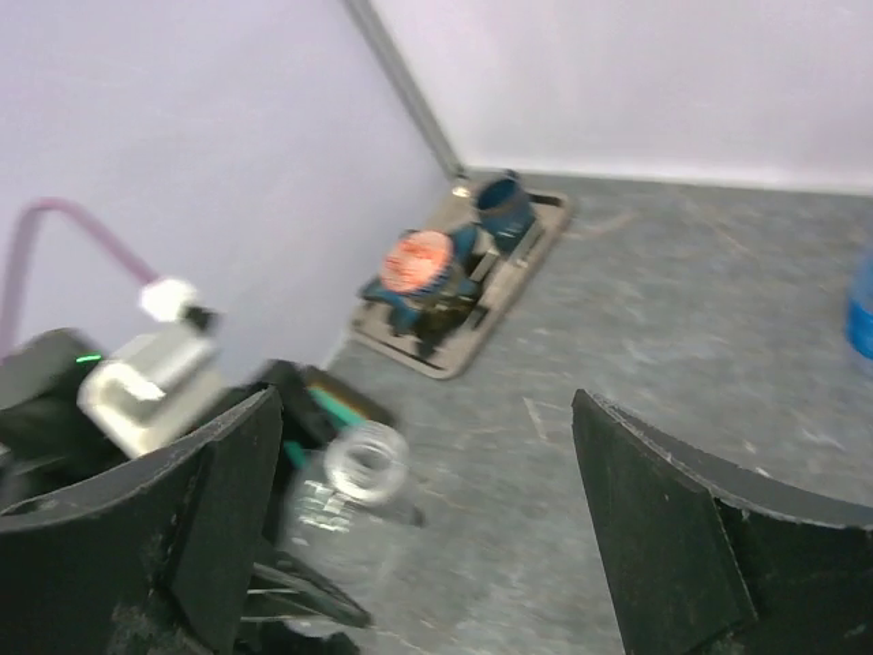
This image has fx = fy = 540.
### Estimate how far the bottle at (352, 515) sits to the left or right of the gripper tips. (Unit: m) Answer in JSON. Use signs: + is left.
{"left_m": 0.034}

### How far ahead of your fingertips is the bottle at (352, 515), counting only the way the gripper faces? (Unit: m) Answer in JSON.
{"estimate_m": 0.011}

